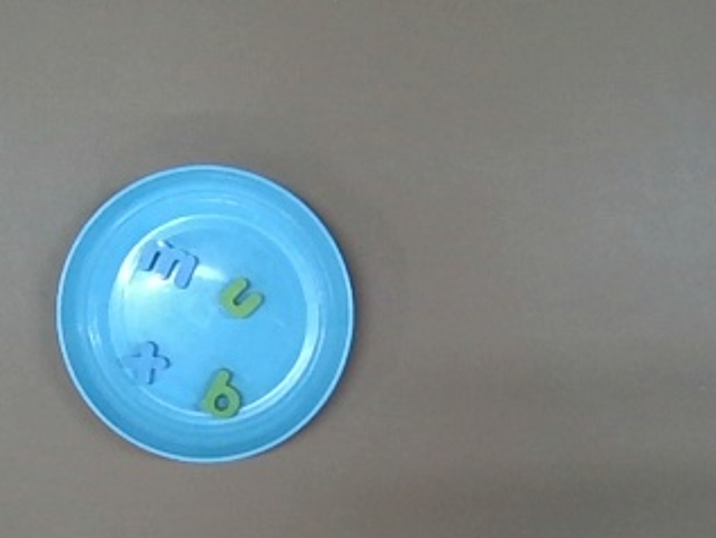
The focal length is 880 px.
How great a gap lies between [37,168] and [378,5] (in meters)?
0.260

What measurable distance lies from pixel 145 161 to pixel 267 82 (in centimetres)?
10.0

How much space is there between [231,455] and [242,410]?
0.035 metres

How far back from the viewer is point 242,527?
60.8 centimetres

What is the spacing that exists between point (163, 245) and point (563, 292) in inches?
11.12

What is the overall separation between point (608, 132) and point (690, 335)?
0.156m

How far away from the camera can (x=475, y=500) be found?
623mm

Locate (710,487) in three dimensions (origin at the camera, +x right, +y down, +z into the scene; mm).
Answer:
(256, 159, 638)

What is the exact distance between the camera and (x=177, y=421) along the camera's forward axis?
0.596 m

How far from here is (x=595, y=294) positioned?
0.635 meters

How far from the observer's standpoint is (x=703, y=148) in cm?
64.6

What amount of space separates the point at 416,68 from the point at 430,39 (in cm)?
2.2

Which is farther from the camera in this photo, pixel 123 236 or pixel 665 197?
pixel 665 197

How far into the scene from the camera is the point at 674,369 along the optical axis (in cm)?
63.9

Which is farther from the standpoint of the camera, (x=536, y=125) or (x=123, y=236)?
(x=536, y=125)

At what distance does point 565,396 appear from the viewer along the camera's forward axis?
63.1 cm

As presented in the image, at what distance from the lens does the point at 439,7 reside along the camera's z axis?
0.632 m

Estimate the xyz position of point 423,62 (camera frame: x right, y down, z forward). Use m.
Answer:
(0.044, -0.140, 0.630)

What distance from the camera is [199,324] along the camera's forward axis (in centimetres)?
60.4

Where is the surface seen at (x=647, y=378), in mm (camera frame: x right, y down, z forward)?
(207, 80, 637)
